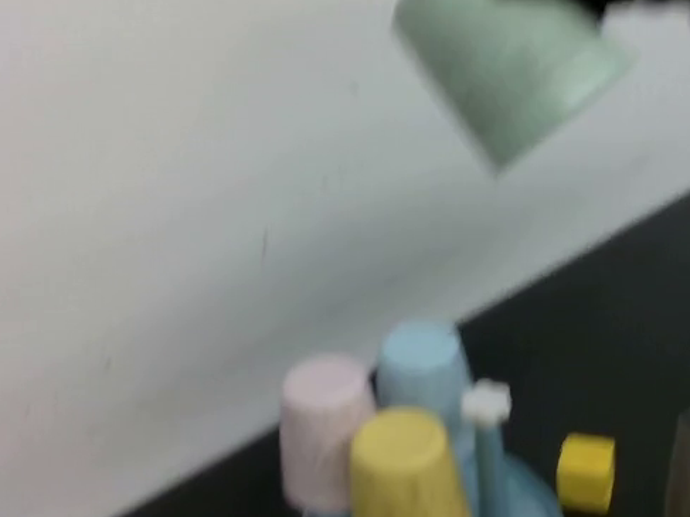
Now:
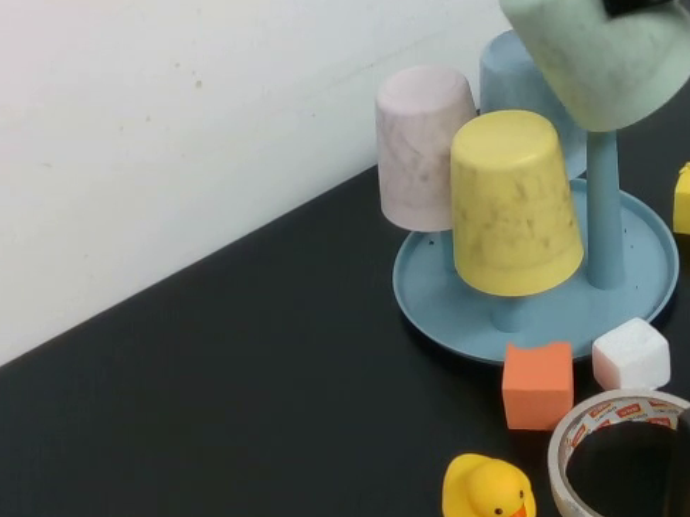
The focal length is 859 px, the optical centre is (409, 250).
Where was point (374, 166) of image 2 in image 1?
[277, 426]
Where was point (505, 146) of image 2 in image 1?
[400, 447]
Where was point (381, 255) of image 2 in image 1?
out of view
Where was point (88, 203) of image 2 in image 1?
out of view
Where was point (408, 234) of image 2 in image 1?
[309, 503]
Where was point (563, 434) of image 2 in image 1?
out of view
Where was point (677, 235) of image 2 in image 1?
[563, 507]
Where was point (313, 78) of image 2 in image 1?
[221, 350]
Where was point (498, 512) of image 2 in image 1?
out of view
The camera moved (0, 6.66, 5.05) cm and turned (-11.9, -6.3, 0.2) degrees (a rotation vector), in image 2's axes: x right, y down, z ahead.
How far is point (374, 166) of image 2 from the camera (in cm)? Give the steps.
Same point in image 1: (277, 426)
Lens distortion: small
Without the rotation = (277, 426) rotated by (11.9, 6.3, -0.2) degrees = (375, 244)
Disparity in y = 244 - 166 = 78 px
Pixels from centre = 244 - 250 = -6 px
Depth = (focal length * move down - pixels from centre * move ahead) / disparity = (859 * 6.66 - (-6) * 5.05) / 78 = (5720.94 - (-30.3)) / 78 = 5751.24 / 78 = 73.7 cm
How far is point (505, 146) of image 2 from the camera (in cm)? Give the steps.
Same point in image 1: (400, 447)
Lens distortion: small
Without the rotation = (400, 447) rotated by (11.9, 6.3, -0.2) degrees = (494, 265)
Disparity in y = 265 - 146 = 119 px
Pixels from centre = 265 - 250 = 15 px
Depth = (focal length * move down - pixels from centre * move ahead) / disparity = (859 * 6.66 - 15 * 5.05) / 119 = (5720.94 - 75.75) / 119 = 5645.19 / 119 = 47.4 cm
